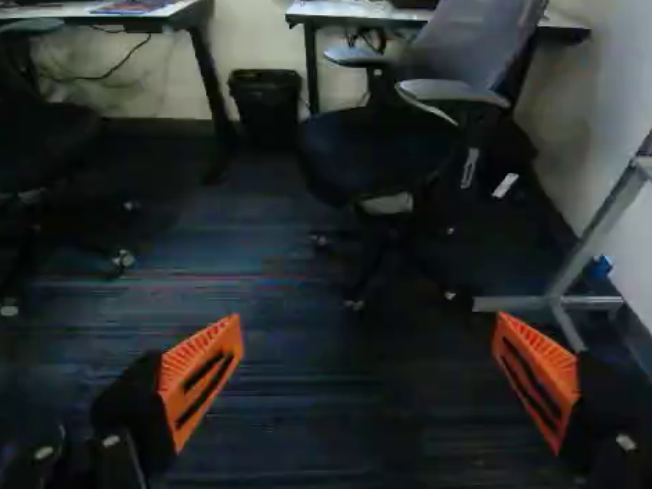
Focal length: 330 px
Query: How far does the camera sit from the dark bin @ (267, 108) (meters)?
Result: 1.815 meters
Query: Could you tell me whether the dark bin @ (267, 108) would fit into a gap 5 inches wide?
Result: no
